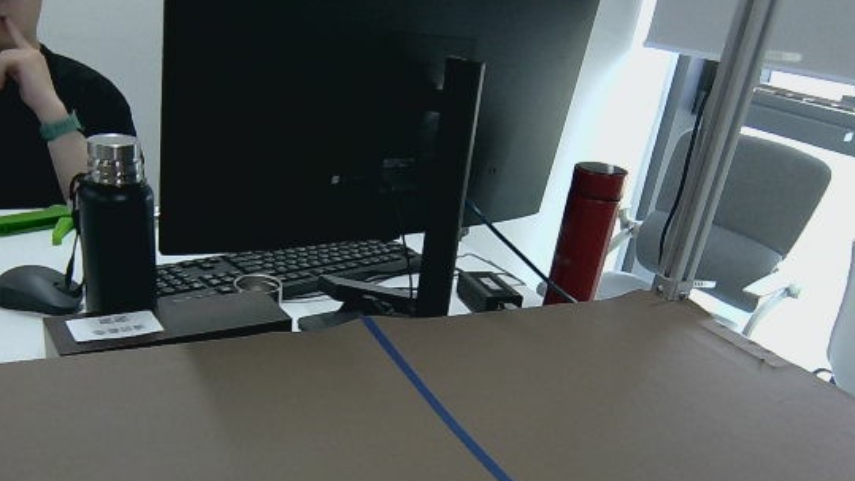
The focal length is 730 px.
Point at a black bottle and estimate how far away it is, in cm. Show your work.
Position in the image: (113, 192)
Opposite edges: (80, 224), (153, 222)
Apparent size = √((153 − 80)² + (224 − 222)²) = 73 px
True size ≈ 6.6 cm
Distance = focal length × true size ÷ apparent size = 730 × 6.6 ÷ 73 = 66.0 cm
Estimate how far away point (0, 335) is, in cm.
77.4
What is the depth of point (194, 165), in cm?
65.5
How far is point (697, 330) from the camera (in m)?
0.777
